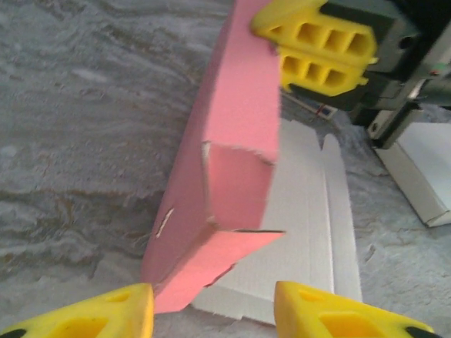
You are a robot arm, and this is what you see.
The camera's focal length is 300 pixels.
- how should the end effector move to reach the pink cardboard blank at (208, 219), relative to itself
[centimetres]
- left 0.1 cm, up 2.2 cm, forward 1.2 cm
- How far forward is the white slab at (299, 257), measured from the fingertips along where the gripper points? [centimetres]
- 13.9 cm
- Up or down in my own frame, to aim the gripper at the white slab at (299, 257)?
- down
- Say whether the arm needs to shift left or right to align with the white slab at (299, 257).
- right
